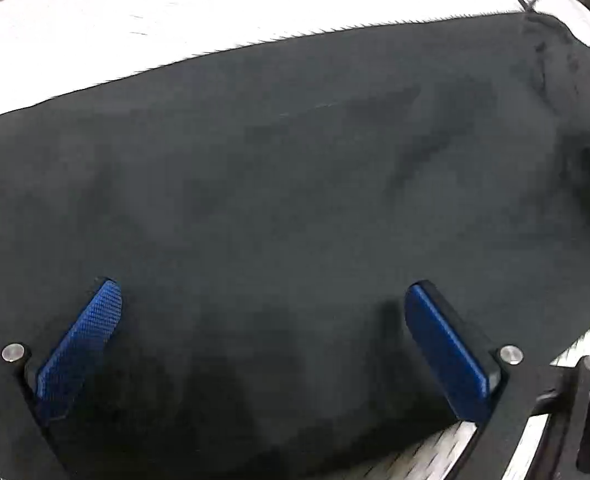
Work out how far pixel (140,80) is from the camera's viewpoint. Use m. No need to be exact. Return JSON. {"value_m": 0.19}
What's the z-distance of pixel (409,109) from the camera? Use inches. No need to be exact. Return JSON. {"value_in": 8}
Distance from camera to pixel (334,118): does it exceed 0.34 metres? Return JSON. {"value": false}
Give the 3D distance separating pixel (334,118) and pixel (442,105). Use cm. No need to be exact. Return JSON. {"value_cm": 8}
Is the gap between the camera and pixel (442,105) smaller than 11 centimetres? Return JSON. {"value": false}
